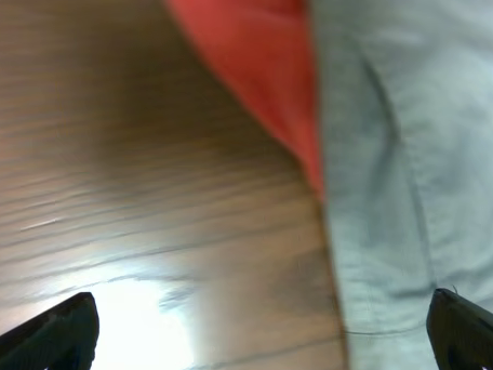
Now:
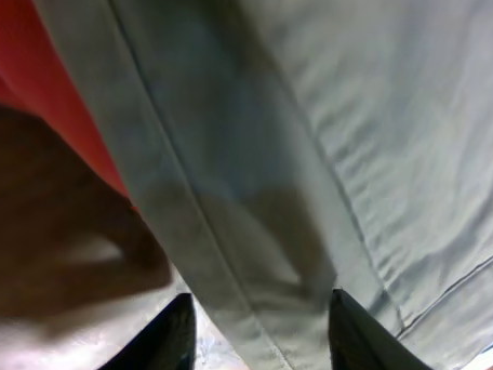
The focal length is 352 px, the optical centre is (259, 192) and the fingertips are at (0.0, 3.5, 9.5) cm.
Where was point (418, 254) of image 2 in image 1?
[457, 265]
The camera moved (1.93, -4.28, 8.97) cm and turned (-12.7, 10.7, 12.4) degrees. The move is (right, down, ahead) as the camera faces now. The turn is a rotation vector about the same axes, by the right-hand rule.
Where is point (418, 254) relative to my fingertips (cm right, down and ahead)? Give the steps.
Same point in image 1: (457, 265)
Lens distortion: small
Without the rotation = (457, 265) rotated by (12.7, -10.7, -12.4) degrees = (379, 150)
Parallax in y = 150 − 254 = -104 px
Pixels from centre = 150 − 192 = -42 px
Depth = (focal length × move down − pixels from centre × move ahead) / parallax = (352 × (-4.28) − (-42) × 8.97) / (-104) = (-1506.56 − (-376.74)) / (-104) = -1129.82 / (-104) = 10.9 cm
Right of the camera = (x − centre x) × depth / focal length = (418 − 259) × 10.9 / 352 = 4.9 cm
Down from the camera = (y − centre y) × depth / focal length = (254 − 192) × 10.9 / 352 = 1.9 cm
Offset = (right, down, depth) − fingertips = (4.9, 1.9, 10.9) − (0.0, 3.5, 9.5) = (4.9, -1.6, 1.4) cm
Between the fingers? no
